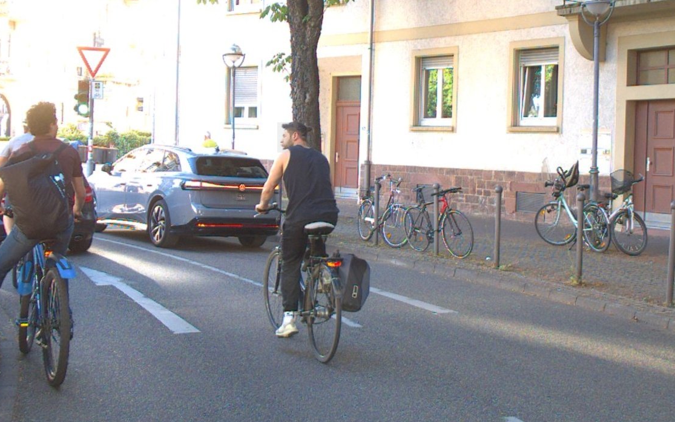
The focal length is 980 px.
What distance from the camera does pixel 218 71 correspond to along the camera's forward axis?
89.9 feet

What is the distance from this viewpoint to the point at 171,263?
42.9 ft

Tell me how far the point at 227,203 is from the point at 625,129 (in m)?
7.72

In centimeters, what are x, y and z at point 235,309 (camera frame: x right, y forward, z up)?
(-99, 958, -90)

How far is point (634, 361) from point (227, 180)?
8312mm

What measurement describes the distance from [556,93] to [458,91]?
7.58 feet

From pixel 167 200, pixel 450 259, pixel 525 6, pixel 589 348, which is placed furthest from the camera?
pixel 525 6

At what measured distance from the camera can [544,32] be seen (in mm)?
19392

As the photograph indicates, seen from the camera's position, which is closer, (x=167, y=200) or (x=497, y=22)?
(x=167, y=200)

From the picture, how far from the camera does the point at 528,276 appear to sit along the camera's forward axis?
12191 mm

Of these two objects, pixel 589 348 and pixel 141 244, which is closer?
pixel 589 348

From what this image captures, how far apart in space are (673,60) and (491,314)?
1071cm

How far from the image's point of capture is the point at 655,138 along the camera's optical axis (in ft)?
57.5

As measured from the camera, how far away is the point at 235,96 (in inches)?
928

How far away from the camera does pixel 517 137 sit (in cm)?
2015

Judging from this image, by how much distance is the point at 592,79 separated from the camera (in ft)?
60.3

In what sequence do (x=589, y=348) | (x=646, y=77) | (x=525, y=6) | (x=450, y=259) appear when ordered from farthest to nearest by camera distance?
(x=525, y=6) → (x=646, y=77) → (x=450, y=259) → (x=589, y=348)

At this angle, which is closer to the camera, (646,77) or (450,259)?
(450,259)

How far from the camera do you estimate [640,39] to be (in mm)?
17430

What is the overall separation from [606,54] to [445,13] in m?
4.72

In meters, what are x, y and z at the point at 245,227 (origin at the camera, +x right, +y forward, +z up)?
(-1.39, 14.79, -0.23)

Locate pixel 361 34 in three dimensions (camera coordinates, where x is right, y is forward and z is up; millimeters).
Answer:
(575, 23859, 4147)

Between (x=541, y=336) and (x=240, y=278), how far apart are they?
13.9 ft
